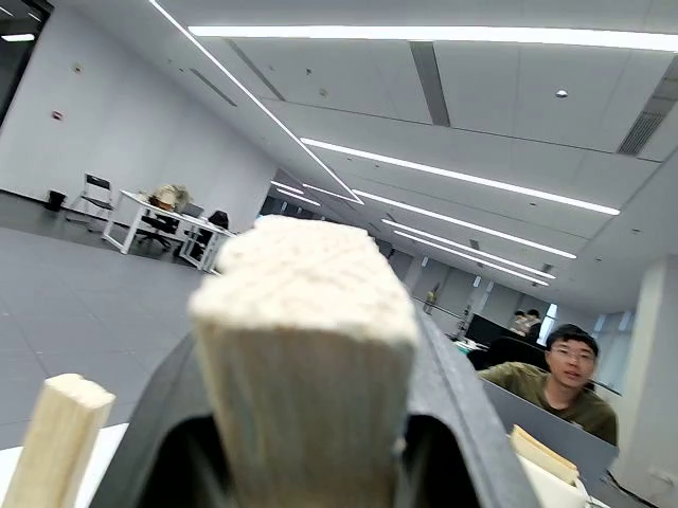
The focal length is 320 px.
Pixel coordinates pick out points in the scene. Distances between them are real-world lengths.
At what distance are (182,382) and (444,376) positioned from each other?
53mm

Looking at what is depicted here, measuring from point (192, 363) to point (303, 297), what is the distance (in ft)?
0.100

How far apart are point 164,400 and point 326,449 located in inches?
1.26

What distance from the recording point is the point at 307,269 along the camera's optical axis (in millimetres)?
62

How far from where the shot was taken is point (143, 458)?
0.054 metres

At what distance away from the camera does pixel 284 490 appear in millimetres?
61

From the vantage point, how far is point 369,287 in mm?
60

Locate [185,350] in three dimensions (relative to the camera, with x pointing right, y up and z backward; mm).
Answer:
(-32, -19, -71)

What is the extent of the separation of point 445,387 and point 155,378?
0.194ft

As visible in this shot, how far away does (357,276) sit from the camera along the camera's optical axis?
0.062 metres

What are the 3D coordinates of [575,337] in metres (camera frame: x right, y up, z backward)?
(0.929, -0.284, -1.218)

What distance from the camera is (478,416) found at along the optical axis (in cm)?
6.1

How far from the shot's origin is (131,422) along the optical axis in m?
0.060

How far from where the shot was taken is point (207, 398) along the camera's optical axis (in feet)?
0.202

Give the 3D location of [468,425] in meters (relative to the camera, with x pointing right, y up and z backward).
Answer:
(0.025, -0.030, -0.059)

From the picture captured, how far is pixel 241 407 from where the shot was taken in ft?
0.184
